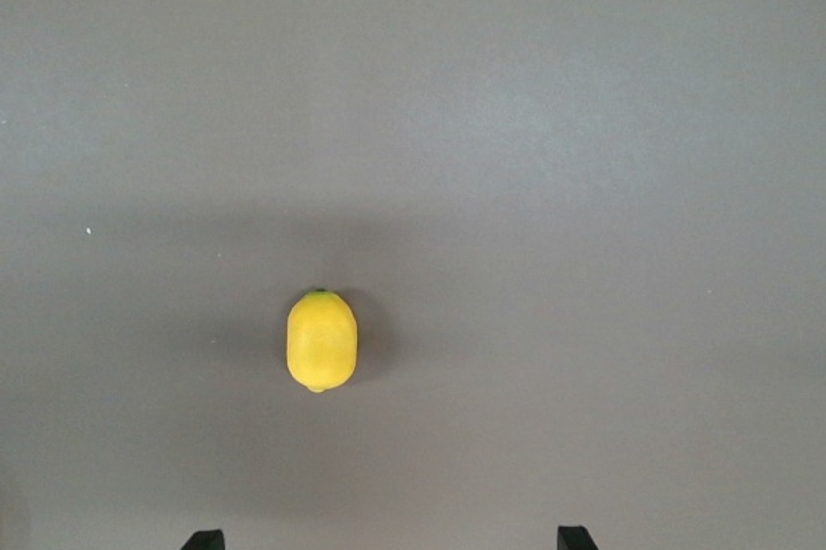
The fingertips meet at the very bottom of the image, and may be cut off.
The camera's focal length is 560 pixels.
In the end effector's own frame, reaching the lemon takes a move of 8 cm to the left, 3 cm up and 31 cm forward.
